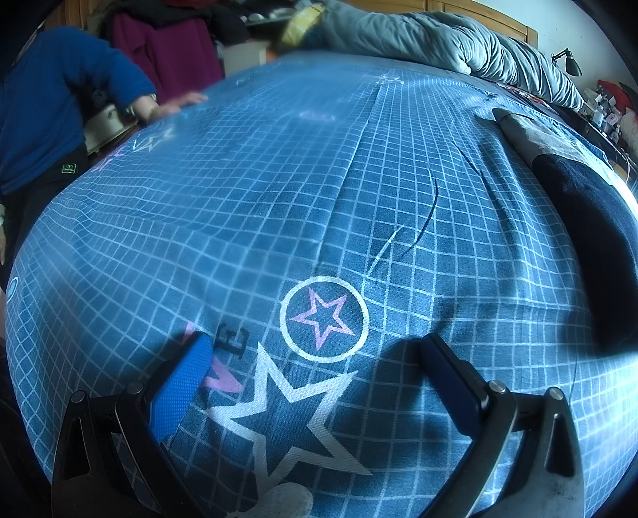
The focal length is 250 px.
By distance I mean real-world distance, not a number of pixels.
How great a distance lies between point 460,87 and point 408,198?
2.101 feet

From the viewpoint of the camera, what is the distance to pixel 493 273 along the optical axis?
126 mm

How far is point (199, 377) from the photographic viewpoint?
0.312ft

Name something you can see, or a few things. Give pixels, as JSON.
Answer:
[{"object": "blue sleeve", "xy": [124, 74]}]

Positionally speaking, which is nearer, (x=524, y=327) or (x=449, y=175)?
(x=524, y=327)

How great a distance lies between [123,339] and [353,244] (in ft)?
0.514

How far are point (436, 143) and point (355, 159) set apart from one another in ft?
0.354

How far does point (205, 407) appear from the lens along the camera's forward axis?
0.098 metres

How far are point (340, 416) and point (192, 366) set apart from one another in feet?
0.226

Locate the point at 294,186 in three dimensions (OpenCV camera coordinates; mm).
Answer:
(-18, -68, 192)

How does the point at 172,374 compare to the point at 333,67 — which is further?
the point at 333,67

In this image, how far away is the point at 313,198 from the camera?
179 mm

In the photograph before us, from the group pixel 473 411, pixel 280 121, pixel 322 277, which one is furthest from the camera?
pixel 280 121

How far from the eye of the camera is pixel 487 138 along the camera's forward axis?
23.7 centimetres

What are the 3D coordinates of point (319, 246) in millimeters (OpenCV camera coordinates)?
(2, -14, 149)

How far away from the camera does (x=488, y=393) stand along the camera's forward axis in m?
0.064

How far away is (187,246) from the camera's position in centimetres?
15.0

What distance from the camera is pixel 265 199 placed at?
0.605 feet
